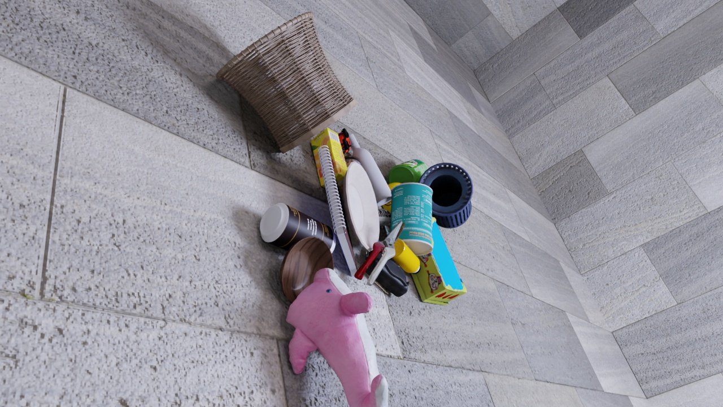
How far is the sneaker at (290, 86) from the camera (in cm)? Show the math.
Edge pixels: (239, 90), (342, 95)
Real span parallel to the image plane ≈ 24.1 cm
Span in pixels = sqrt((342 - 239)^2 + (95 - 90)^2) = 103 px
Focal length ≈ 520 px
Distance = focal length * real span / span in pixels = 520 * 24.1 / 103 = 121.7 cm
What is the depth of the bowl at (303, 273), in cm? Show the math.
Edge pixels: (282, 288), (329, 248)
Real span parallel to the image plane ≈ 10.3 cm
Span in pixels = sqrt((329 - 282)^2 + (288 - 248)^2) = 62 px
Distance = focal length * real span / span in pixels = 520 * 10.3 / 62 = 86.4 cm
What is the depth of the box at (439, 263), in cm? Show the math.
Edge pixels: (433, 217), (466, 292)
Real span parallel to the image plane ≈ 20.2 cm
Span in pixels = sqrt((466 - 433)^2 + (292 - 217)^2) = 82 px
Distance = focal length * real span / span in pixels = 520 * 20.2 / 82 = 128.1 cm
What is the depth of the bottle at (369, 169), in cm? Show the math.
Edge pixels: (351, 133), (387, 203)
Real span parallel to the image plane ≈ 19.6 cm
Span in pixels = sqrt((387 - 351)^2 + (203 - 133)^2) = 79 px
Distance = focal length * real span / span in pixels = 520 * 19.6 / 79 = 129.0 cm
